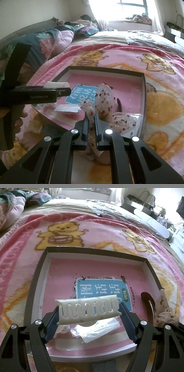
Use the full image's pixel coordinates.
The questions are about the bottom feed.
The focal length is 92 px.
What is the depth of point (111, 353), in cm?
10.7
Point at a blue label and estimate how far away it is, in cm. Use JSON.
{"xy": [101, 289], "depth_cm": 19.7}
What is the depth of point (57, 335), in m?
0.131
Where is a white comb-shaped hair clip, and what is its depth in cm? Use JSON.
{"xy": [89, 311], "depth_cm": 9.2}
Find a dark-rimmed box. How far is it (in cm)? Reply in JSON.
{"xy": [90, 250], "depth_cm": 22.1}
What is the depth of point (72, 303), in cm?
9.2
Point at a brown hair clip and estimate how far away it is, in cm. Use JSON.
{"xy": [148, 301], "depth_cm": 18.5}
